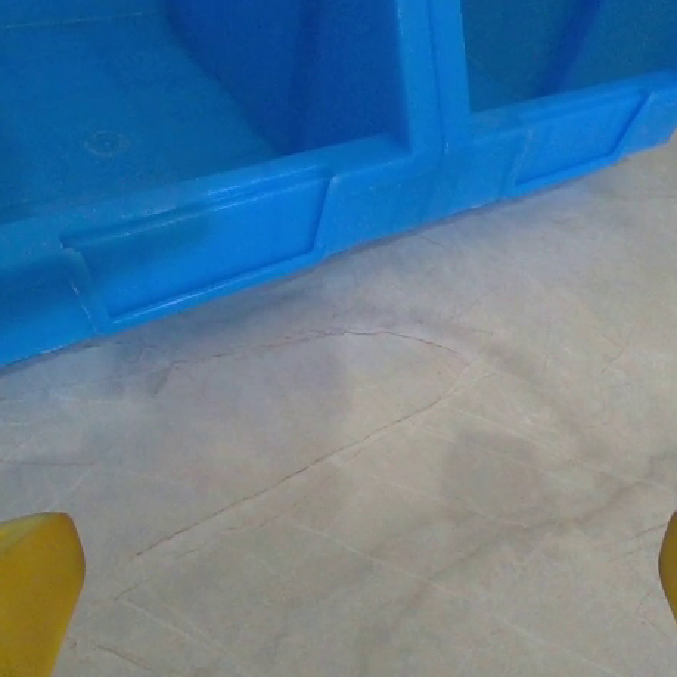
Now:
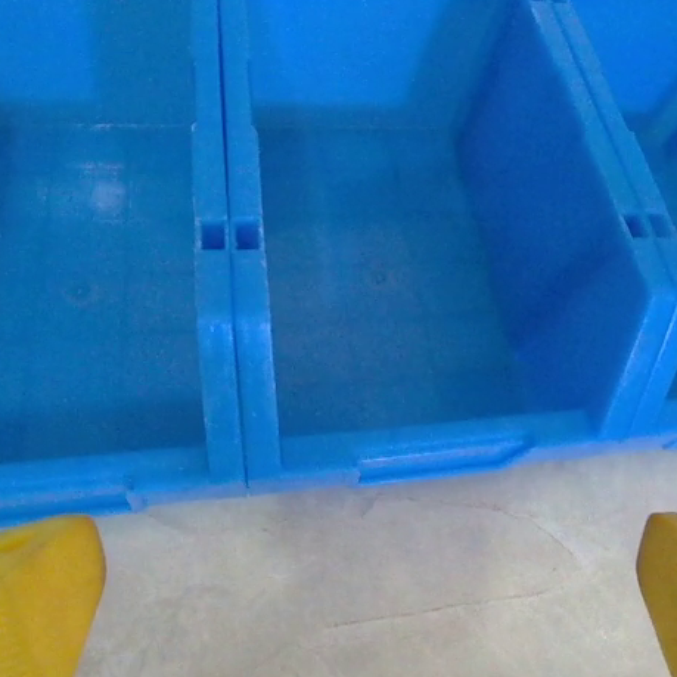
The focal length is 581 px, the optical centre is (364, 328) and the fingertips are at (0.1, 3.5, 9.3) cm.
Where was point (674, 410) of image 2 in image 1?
[490, 117]
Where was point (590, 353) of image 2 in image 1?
[364, 62]
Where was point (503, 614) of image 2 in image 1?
[395, 443]
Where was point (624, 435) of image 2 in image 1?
[445, 146]
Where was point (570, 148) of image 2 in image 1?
out of view
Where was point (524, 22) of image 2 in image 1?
out of view
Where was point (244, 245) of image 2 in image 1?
out of view
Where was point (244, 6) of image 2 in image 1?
out of view
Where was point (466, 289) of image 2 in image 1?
[224, 135]
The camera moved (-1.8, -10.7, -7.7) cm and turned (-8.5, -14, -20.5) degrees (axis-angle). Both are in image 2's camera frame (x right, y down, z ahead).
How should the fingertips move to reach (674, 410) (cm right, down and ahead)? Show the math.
Match in image 1: (490, 117)
Lens distortion: small
Corrected for the turn = (490, 117) rotated by (8.5, 14, 20.5) degrees = (760, 82)
Parallax in y = 82 − 410 = -328 px
Pixels from centre = 82 − 328 = -246 px
Depth = (focal length × move down − pixels from centre × move ahead) / parallax = (581 × (-10.7) − (-246) × (-7.7)) / (-328) = (-6216.7 − 1894.2) / (-328) = -8110.9 / (-328) = 24.7 cm
Right of the camera ≈ 13.3 cm
Down from the camera ≈ 3.6 cm
From the fingertips = (right, down, depth) − fingertips = (13.3, 3.6, 24.7) − (0.1, 3.5, 9.3) = (13.2, 0.1, 15.4) cm
Is that point where the fingertips would close? no
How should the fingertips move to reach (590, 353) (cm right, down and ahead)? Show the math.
Match in image 1: (364, 62)
Lens distortion: small
Corrected for the turn = (364, 62) rotated by (8.5, 14, 20.5) degrees = (638, -20)
Parallax in y = -20 − 353 = -373 px
Pixels from centre = -20 − 328 = -348 px
Depth = (focal length × move down − pixels from centre × move ahead) / parallax = (581 × (-10.7) − (-348) × (-7.7)) / (-373) = (-6216.7 − 2679.6) / (-373) = -8896.3 / (-373) = 23.9 cm
Right of the camera = (x − centre x) × depth / focal length = (590 − 364) × 23.9 / 581 = 9.3 cm
Down from the camera = (y − centre y) × depth / focal length = (353 − 328) × 23.9 / 581 = 1.0 cm
From the fingertips = (right, down, depth) − fingertips = (9.3, 1.0, 23.9) − (0.1, 3.5, 9.3) = (9.2, -2.5, 14.6) cm
Is that point where the fingertips would close? no
